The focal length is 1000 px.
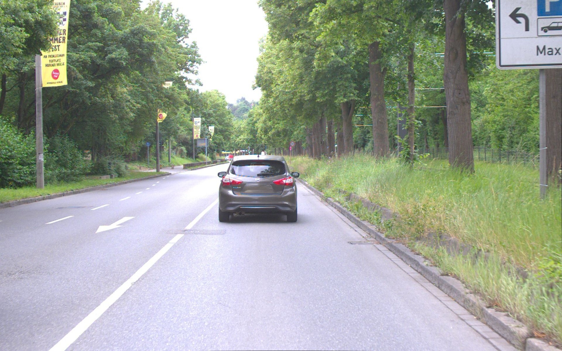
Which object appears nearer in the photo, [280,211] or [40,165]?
[280,211]

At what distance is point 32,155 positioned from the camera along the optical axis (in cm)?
4237

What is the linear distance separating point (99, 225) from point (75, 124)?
4179 centimetres

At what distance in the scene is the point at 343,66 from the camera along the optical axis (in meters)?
52.2

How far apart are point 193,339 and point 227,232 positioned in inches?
444

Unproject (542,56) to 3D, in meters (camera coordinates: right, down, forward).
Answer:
(3.31, -1.43, 12.59)

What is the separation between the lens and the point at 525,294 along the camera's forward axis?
8.59 m

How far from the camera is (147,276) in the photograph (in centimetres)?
1250

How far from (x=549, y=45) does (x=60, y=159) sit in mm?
35023

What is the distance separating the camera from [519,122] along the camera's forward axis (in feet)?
253

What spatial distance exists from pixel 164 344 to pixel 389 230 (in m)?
10.5

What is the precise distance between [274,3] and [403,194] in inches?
758

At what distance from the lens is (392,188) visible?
22028 millimetres

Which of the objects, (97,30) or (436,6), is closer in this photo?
(436,6)

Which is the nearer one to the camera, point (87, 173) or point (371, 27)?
point (371, 27)

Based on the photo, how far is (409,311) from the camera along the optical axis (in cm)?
974

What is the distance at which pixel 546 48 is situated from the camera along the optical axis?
12.6m

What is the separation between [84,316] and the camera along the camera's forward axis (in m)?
9.27

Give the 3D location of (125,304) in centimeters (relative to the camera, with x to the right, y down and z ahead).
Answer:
(-154, 133, 1010)

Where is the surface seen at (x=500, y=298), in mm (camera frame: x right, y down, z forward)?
(2012, 1145, 9117)

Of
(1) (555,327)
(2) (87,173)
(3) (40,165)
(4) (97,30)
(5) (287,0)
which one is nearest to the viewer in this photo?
(1) (555,327)

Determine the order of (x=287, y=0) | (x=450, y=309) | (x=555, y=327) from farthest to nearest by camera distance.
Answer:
(x=287, y=0)
(x=450, y=309)
(x=555, y=327)

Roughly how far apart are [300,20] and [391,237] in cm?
2480
